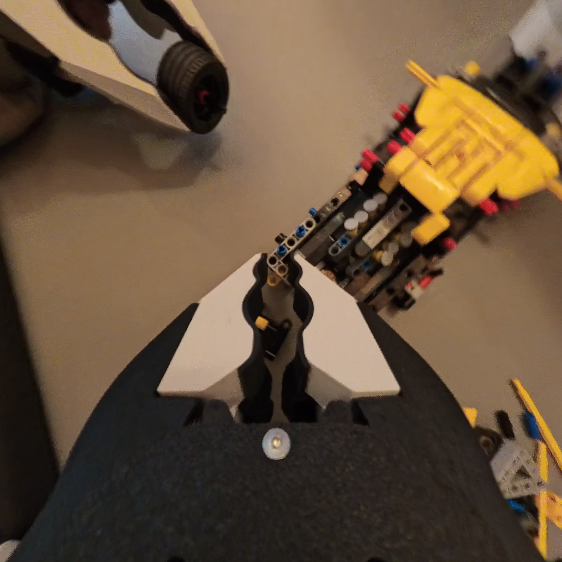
closest to lens, the point at (x=411, y=299) or the point at (x=65, y=164):
The point at (x=411, y=299)
the point at (x=444, y=237) z-depth:
13.8 centimetres
the point at (x=439, y=483) vs the point at (x=412, y=305) closest:
The point at (x=439, y=483)
camera depth of the point at (x=289, y=395):
17.1 centimetres
camera-to-point at (x=390, y=126) distance:
18.5 centimetres
measured distance the point at (x=411, y=299) to the point at (x=412, y=305):
2.0 centimetres
range the point at (x=439, y=483) to the point at (x=444, y=237):
13.1 centimetres
